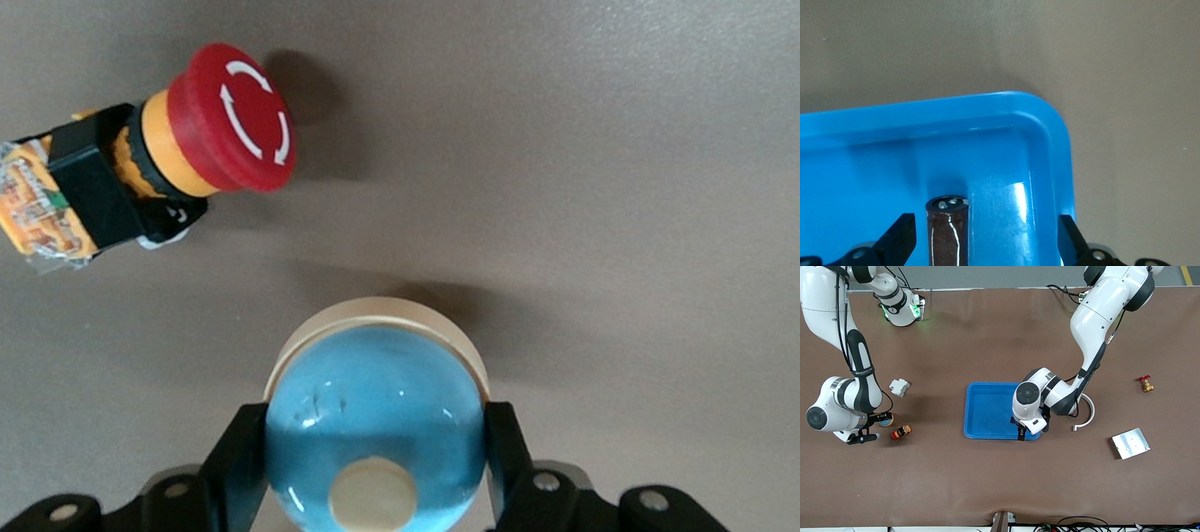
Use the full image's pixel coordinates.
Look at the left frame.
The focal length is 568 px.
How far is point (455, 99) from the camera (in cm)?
15.3
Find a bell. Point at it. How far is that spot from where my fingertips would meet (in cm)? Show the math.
Where the fingertips would meet: at (374, 427), depth ≈ 16.4 cm
Bell: at (377, 418), depth ≈ 13.2 cm
Forward = object depth - fingertip depth = 13.2 - 16.4 = -3.2 cm
Right of the fingertips ≈ 0.3 cm
Down from the fingertips ≈ -1.4 cm
Total distance = √(forward² + right² + down²) = √((-3.2)² + 0.3² + (-1.4)²) = 3.5 cm
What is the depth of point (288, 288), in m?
0.180
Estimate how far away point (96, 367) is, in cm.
20.1
